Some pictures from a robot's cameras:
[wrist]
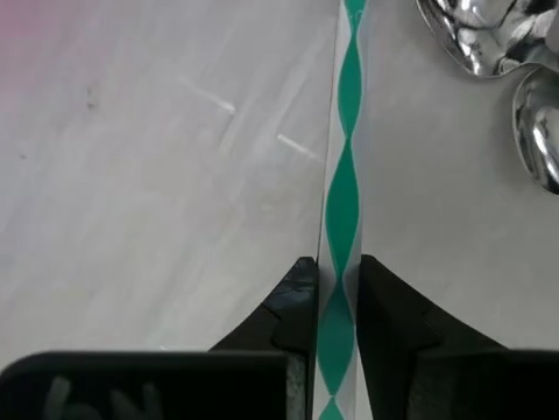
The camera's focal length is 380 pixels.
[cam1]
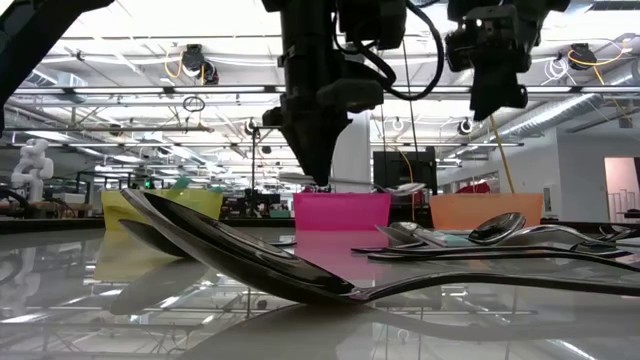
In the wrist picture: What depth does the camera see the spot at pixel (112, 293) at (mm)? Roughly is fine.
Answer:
roughly 193 mm
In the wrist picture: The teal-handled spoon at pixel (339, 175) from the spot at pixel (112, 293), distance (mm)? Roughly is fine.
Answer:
roughly 150 mm
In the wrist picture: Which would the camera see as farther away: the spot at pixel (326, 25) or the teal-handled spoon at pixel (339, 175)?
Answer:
the spot at pixel (326, 25)
